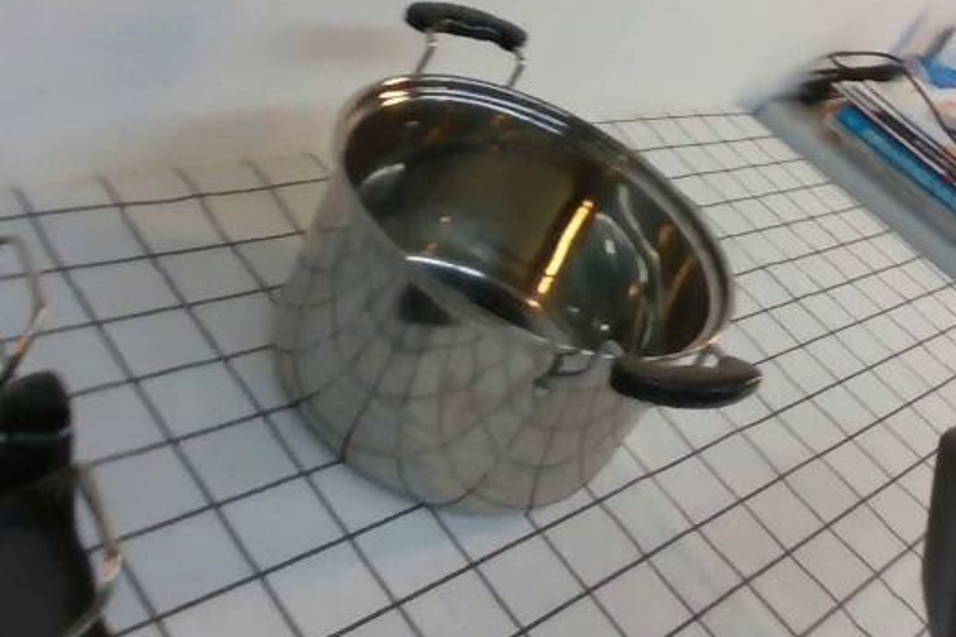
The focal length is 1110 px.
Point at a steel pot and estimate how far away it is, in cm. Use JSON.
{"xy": [502, 287], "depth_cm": 66.8}
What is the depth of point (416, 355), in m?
0.490
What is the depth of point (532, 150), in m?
0.652
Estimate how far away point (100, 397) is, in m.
0.524
